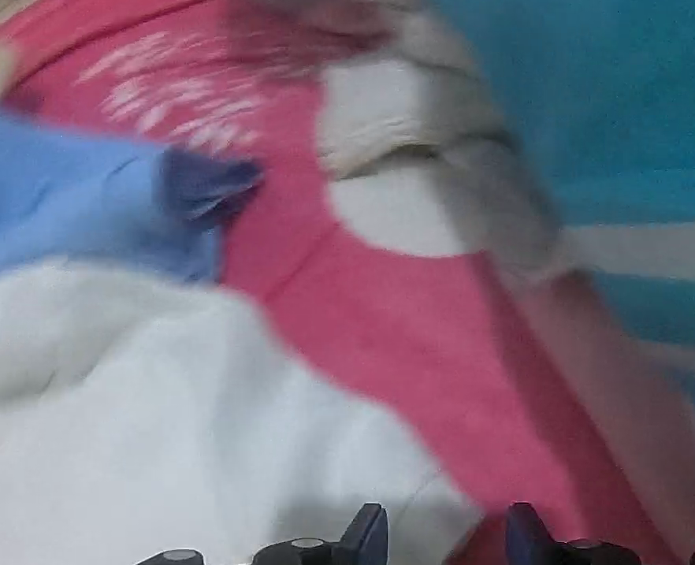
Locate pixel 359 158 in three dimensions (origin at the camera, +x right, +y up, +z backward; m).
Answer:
(0.005, 0.057, -0.265)

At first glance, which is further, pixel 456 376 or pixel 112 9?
pixel 112 9

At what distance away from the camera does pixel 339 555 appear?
0.093 metres

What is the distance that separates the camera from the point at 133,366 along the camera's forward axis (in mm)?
214

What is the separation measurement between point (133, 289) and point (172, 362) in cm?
4.3

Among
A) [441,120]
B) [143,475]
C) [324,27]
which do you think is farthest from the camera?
[324,27]

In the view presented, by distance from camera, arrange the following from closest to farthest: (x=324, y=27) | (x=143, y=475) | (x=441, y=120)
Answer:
(x=143, y=475) → (x=441, y=120) → (x=324, y=27)

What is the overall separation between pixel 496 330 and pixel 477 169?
0.252 feet

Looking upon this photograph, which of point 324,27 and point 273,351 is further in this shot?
point 324,27

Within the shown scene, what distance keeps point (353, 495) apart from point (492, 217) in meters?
0.124

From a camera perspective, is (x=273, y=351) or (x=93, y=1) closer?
(x=273, y=351)

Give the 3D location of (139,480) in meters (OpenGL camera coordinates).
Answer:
(-0.073, -0.064, -0.184)

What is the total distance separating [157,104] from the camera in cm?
33.8

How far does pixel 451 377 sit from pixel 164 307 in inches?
4.56

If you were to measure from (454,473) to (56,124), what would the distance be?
1.094 ft

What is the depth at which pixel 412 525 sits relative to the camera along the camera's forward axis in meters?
0.164

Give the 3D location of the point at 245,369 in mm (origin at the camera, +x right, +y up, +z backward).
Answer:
(-36, -30, -204)

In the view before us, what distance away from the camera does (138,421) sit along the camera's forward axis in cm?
19.9

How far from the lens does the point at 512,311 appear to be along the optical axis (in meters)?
0.210

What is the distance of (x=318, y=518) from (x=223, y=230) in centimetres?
13.5

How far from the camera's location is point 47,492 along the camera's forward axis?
187 millimetres

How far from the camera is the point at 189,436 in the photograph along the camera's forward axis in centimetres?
19.2

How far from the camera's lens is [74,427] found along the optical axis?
8.00 inches
